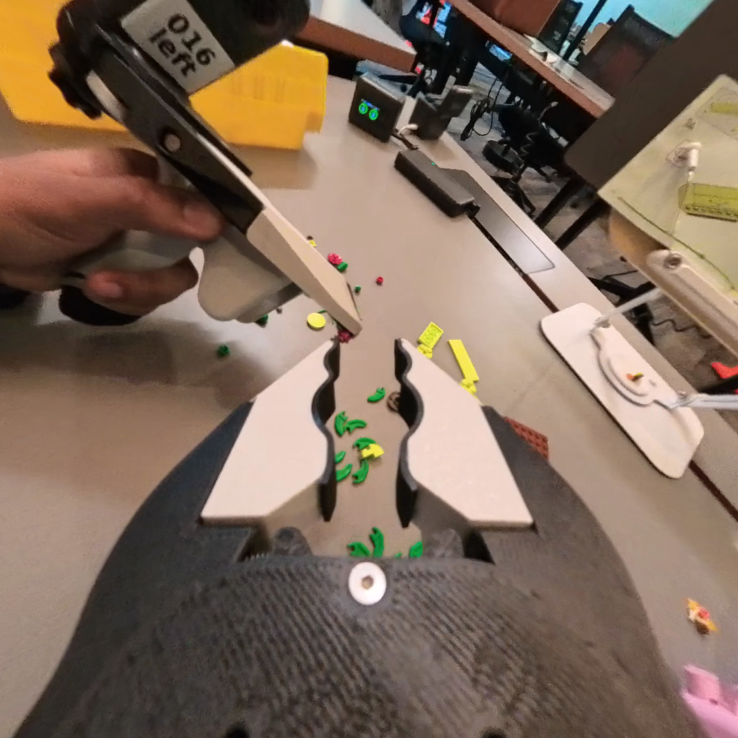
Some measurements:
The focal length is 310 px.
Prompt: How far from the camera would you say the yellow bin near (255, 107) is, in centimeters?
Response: I'd say 33.7cm.

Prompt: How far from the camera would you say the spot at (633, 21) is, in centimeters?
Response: I'd say 163.5cm.

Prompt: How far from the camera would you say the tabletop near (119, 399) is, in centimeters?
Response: I'd say 18.7cm.

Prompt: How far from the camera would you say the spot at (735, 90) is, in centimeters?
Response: I'd say 24.0cm.

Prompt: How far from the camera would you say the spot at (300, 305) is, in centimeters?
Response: I'd say 27.5cm.

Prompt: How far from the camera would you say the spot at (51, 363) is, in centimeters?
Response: I'd say 18.4cm.

